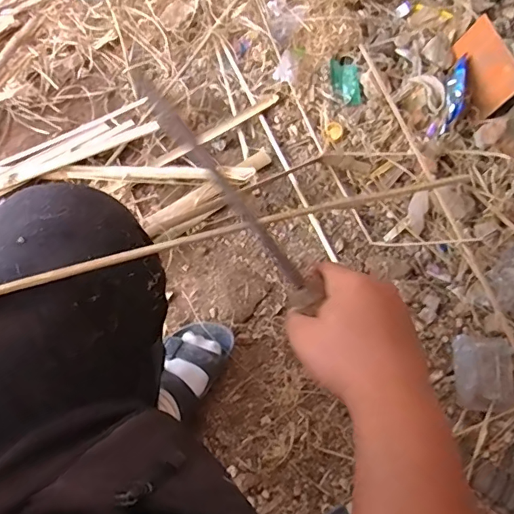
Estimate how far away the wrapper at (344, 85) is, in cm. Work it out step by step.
Endpoints: (342, 58), (351, 106)
Physical size ≈ 10.3 cm
Apparent size = sqrt((351 - 342)^2 + (106 - 58)^2) = 49 px
Focal length ≈ 480 px
Distance = focal length * physical size / apparent size = 480 * 10.3 / 49 = 100.9 cm
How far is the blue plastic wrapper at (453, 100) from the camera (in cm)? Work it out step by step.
Endpoints: (458, 59), (448, 130)
Physical size ≈ 14.5 cm
Apparent size = sqrt((458 - 448)^2 + (130 - 59)^2) = 72 px
Distance = focal length * physical size / apparent size = 480 * 14.5 / 72 = 96.7 cm
